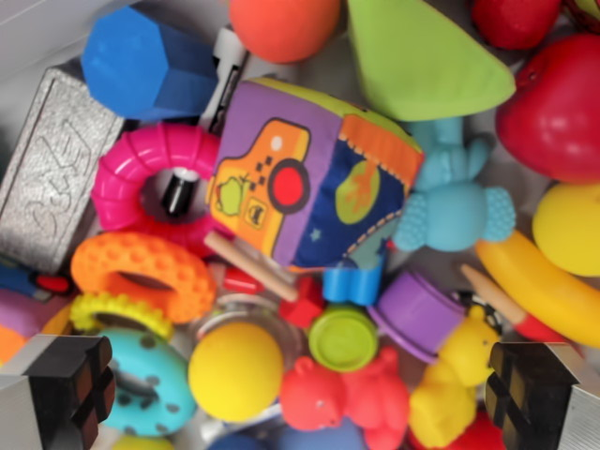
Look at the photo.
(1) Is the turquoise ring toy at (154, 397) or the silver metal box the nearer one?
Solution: The silver metal box.
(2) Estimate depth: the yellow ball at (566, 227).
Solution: 11.1 inches.
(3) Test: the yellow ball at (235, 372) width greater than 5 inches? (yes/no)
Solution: No.
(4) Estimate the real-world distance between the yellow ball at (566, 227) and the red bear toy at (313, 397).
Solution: 7.3 inches.
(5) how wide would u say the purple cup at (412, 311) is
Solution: 1.8 inches.
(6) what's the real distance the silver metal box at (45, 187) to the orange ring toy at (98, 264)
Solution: 2.4 inches.
